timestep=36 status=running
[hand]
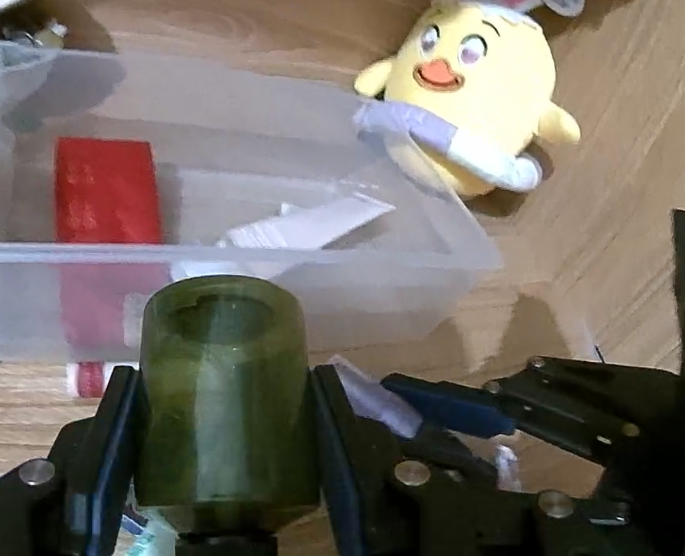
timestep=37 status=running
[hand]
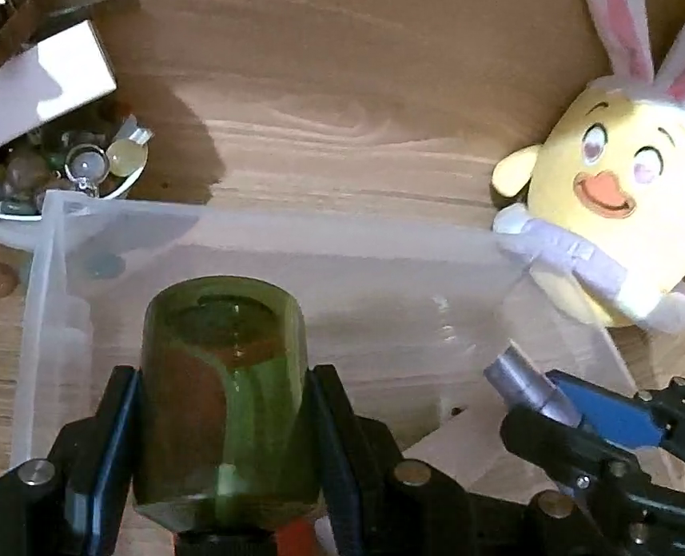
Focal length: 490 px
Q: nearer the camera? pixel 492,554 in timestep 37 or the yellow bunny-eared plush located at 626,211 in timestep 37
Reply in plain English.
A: Measured from the camera, the closer of pixel 492,554 in timestep 37 and the yellow bunny-eared plush located at 626,211 in timestep 37 is pixel 492,554 in timestep 37.
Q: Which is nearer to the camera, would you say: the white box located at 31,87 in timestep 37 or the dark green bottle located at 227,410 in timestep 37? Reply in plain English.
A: Weighing the white box located at 31,87 in timestep 37 against the dark green bottle located at 227,410 in timestep 37 for camera distance, the nearer is the dark green bottle.
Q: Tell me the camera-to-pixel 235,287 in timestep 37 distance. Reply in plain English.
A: The camera sees pixel 235,287 in timestep 37 at a depth of 0.111 meters.
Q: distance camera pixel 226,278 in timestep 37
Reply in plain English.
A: Pixel 226,278 in timestep 37 has a depth from the camera of 0.112 meters.
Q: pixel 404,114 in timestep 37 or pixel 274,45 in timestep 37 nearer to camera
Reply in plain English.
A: Out of pixel 404,114 in timestep 37 and pixel 274,45 in timestep 37, closest to the camera is pixel 274,45 in timestep 37.
